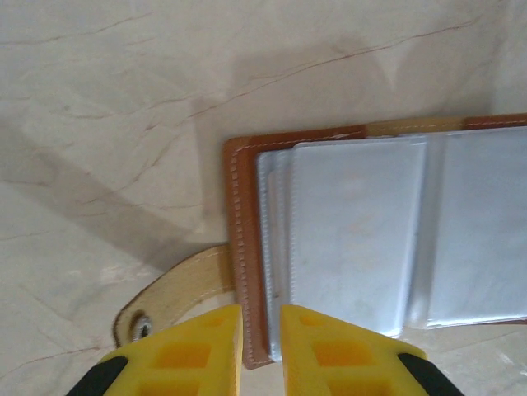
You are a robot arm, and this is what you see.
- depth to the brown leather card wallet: 0.118m.
